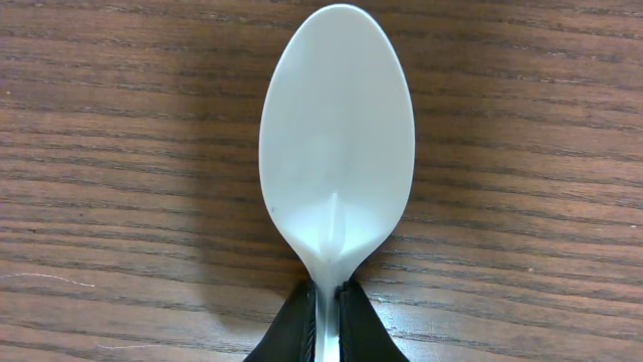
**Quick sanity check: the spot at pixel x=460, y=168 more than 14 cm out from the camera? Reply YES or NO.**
NO.

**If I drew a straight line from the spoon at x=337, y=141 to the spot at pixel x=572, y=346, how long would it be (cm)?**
About 9.9 cm.

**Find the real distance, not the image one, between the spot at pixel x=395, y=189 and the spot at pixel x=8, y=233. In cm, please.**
About 11.6 cm.

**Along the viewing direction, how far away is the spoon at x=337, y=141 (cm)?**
About 8.5 cm.

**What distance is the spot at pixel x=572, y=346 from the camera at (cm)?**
About 10.2 cm.

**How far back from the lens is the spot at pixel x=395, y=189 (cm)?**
About 8.8 cm.

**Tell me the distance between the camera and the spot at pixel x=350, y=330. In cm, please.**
About 6.2 cm.

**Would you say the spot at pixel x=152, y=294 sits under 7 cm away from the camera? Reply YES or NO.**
NO.

